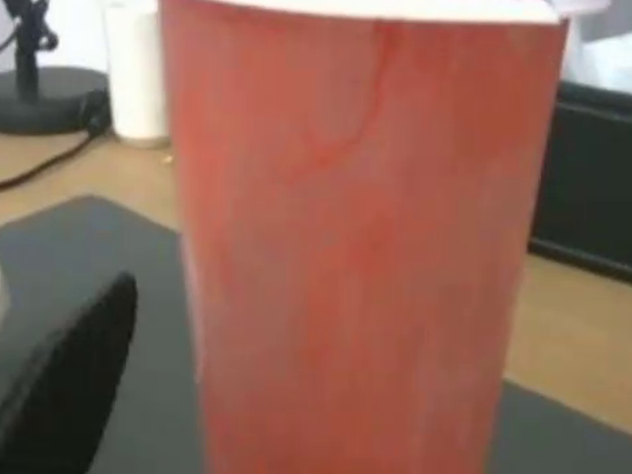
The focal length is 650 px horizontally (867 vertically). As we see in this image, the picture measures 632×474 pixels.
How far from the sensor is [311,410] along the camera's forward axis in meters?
0.11

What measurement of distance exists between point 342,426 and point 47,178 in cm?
53.3

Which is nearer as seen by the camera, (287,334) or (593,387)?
(287,334)

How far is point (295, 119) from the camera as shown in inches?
3.64

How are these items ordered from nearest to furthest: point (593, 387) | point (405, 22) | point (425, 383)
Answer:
point (405, 22), point (425, 383), point (593, 387)

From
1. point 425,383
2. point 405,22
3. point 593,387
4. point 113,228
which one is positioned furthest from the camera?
point 113,228

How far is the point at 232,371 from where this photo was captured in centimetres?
11.7

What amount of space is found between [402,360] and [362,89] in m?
0.04

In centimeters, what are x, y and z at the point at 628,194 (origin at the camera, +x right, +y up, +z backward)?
(21.8, 2.2, -44.1)

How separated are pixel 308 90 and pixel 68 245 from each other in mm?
417

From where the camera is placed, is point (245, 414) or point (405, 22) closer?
point (405, 22)

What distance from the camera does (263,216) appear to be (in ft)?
0.33

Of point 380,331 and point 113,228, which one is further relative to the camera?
point 113,228

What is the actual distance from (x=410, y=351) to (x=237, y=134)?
3.8cm

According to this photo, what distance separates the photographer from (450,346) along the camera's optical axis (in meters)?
0.11

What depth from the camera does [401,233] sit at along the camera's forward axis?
0.10 meters

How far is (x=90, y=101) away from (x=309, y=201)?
0.65 m

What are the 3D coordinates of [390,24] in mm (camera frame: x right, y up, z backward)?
(10, 21, -86)

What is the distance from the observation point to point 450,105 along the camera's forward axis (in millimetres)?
91

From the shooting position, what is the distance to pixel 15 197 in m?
0.55

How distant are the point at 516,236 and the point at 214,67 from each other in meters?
0.05

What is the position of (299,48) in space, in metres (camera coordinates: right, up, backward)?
(-0.002, 0.019, -0.089)

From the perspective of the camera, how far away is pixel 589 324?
0.41 meters
